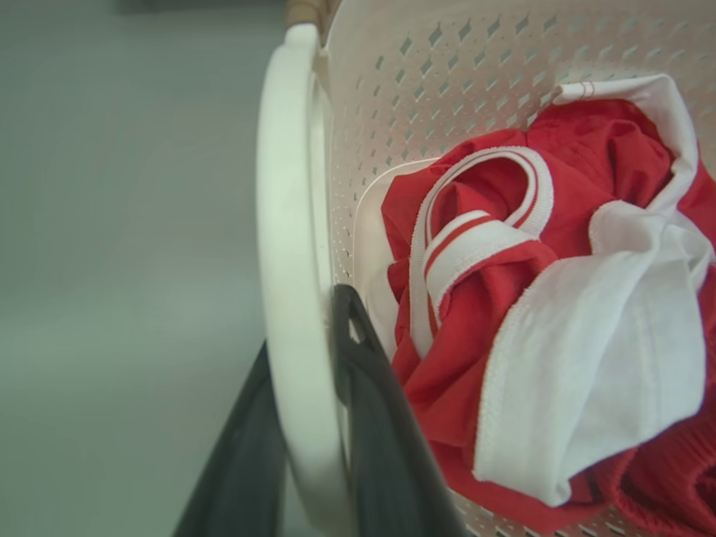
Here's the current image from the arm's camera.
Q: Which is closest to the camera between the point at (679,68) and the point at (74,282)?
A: the point at (679,68)
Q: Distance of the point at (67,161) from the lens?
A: about 13.7 inches
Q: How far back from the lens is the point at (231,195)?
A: about 15.1 inches
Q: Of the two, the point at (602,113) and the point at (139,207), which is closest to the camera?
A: the point at (602,113)
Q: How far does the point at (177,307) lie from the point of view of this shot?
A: about 12.5 inches
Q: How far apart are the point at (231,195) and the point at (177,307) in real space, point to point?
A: about 5.2 inches
